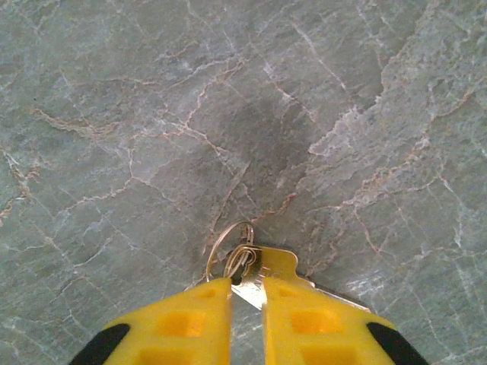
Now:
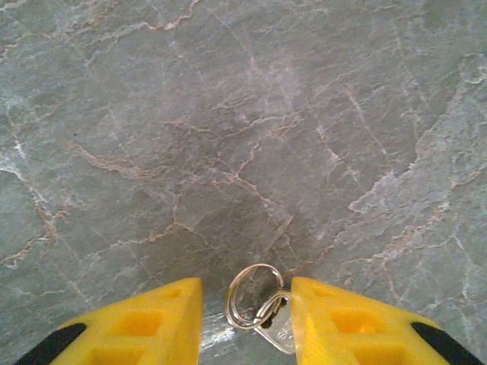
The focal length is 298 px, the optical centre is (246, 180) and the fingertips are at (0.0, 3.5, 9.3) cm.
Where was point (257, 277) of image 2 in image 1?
[218, 228]
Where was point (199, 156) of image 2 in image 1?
[148, 109]
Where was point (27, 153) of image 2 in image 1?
out of view
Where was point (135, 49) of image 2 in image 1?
[76, 10]
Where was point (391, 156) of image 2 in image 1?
[352, 90]
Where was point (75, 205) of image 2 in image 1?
[43, 166]
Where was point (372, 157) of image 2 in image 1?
[330, 94]
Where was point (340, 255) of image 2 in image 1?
[304, 204]
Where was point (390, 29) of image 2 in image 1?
out of view
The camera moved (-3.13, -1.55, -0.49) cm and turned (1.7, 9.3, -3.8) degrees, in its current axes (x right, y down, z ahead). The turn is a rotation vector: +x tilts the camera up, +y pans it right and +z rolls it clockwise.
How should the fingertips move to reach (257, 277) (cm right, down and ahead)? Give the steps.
In image 1: (218, 228)
Lens distortion: small
Without the rotation = (218, 228) rotated by (-1.7, -9.3, 3.8) degrees = (164, 235)
Shift in x = 164 − 257 = -93 px
Pixels from centre = 164 − 246 = -82 px
Depth = (focal length × move right − pixels from centre × move ahead) / shift = (298 × (-3.13) − (-82) × (-0.49)) / (-93) = (-932.74 − 40.18) / (-93) = -972.92 / (-93) = 10.5 cm
Right of the camera = (x − centre x) × depth / focal length = (257 − 246) × 10.5 / 298 = 0.4 cm
Down from the camera = (y − centre y) × depth / focal length = (277 − 180) × 10.5 / 298 = 3.4 cm
From the fingertips = (right, down, depth) − fingertips = (0.4, 3.4, 10.5) − (0.0, 3.5, 9.3) = (0.4, -0.1, 1.2) cm
Between the fingers? maybe
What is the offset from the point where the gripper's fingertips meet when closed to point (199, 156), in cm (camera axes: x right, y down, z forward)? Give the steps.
In image 1: (148, 109)
Lens distortion: small
Without the rotation = (148, 109) rotated by (-1.7, -9.3, 3.8) degrees = (97, 105)
Shift in x = 97 − 199 = -102 px
Pixels from centre = 97 − 246 = -149 px
Depth = (focal length × move right − pixels from centre × move ahead) / shift = (298 × (-3.13) − (-149) × (-0.49)) / (-102) = (-932.74 − 73.01) / (-102) = -1005.75 / (-102) = 9.9 cm
Right of the camera = (x − centre x) × depth / focal length = (199 − 246) × 9.9 / 298 = -1.6 cm
Down from the camera = (y − centre y) × depth / focal length = (156 − 180) × 9.9 / 298 = -0.8 cm
From the fingertips = (right, down, depth) − fingertips = (-1.6, -0.8, 9.9) − (0.0, 3.5, 9.3) = (-1.6, -4.3, 0.6) cm
Between the fingers? no
